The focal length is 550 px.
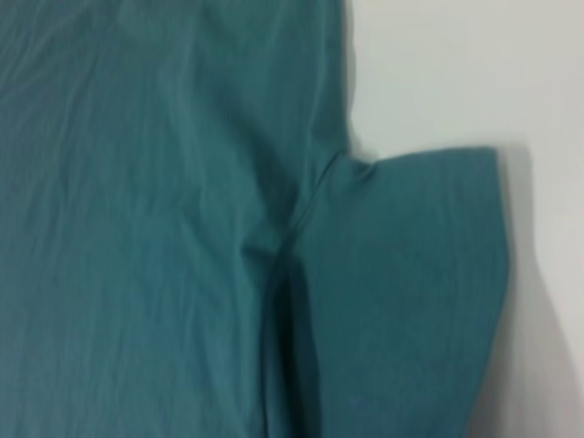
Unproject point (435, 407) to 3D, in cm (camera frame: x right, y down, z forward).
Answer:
(5.3, 7.1, 21.2)

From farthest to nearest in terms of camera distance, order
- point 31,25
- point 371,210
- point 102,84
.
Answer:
point 31,25, point 102,84, point 371,210

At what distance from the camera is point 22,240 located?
1.409ft

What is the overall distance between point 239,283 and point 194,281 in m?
0.034

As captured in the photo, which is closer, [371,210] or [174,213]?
[371,210]

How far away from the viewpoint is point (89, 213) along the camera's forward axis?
389mm

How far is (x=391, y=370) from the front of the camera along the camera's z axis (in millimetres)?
226

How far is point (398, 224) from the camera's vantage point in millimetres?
244

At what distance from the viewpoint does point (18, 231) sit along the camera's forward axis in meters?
0.438

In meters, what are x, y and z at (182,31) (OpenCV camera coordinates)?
(-0.081, -0.134, 0.393)

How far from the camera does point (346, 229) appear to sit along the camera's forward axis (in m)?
0.258

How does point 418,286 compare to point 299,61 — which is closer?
point 418,286

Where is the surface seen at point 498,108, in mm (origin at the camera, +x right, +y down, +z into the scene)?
(85, -48, 236)

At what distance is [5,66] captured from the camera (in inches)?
21.94

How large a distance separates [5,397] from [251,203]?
0.759 feet

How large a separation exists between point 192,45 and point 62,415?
0.252 metres

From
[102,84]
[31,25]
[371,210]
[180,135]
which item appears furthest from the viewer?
[31,25]

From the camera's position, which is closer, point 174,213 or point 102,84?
point 174,213

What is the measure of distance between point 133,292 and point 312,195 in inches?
5.27

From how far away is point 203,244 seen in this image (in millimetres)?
310

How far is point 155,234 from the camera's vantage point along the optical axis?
33.9 centimetres

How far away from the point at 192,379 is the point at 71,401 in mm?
101

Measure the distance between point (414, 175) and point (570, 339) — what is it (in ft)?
0.301
